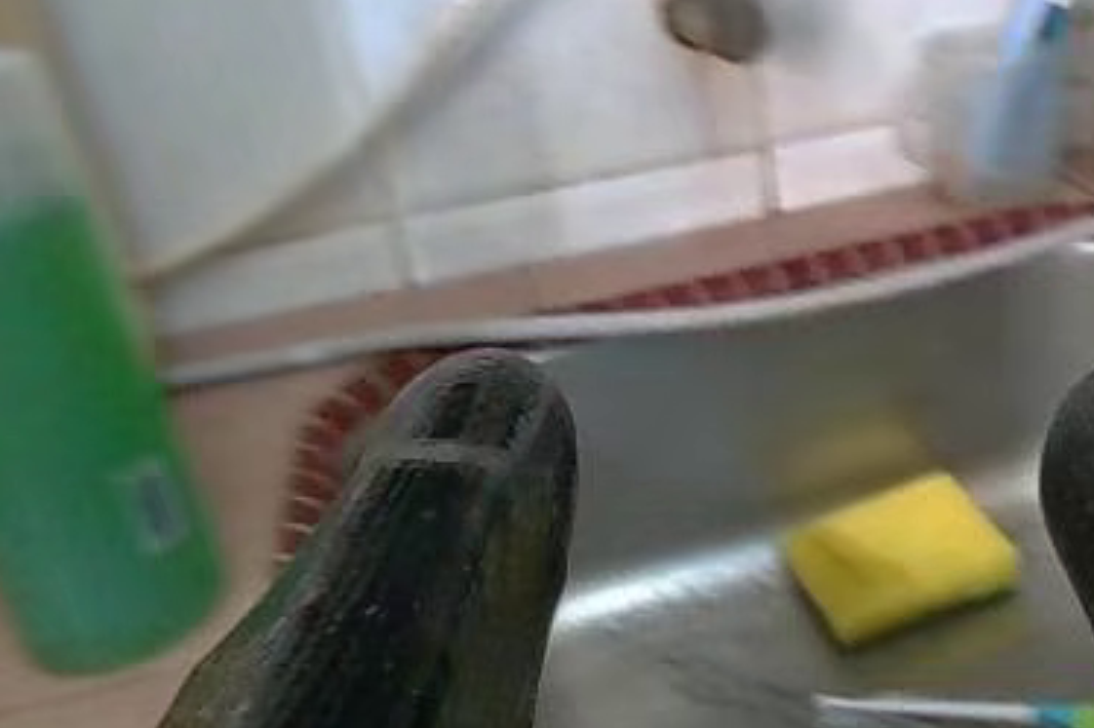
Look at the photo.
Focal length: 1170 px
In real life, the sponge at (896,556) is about 9.8 cm long.
